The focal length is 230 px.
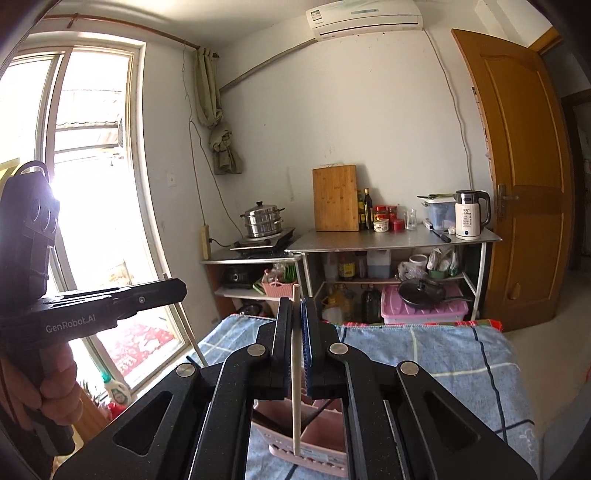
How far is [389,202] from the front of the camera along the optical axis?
1397mm

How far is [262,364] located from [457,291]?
1479 mm

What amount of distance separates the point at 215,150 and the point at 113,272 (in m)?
3.029

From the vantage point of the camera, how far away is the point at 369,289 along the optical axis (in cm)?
153.2

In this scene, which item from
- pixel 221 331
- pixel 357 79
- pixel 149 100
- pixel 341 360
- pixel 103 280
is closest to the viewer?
pixel 341 360

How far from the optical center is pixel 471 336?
1.204 ft

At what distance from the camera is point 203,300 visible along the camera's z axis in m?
1.492

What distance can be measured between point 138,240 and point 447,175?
2.071 m

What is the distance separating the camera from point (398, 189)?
135.2cm

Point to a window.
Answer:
(92,185)

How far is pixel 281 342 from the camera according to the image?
3.24 inches

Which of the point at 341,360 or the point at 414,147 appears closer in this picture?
the point at 341,360

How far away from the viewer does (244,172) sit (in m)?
1.719

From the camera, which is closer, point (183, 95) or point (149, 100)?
point (149, 100)

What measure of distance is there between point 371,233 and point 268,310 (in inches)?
37.17

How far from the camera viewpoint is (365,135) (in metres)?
1.331

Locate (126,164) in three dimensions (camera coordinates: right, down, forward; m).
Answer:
(-1.072, -0.535, 1.091)

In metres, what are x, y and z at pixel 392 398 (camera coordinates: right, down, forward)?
(0.034, 0.052, 0.060)
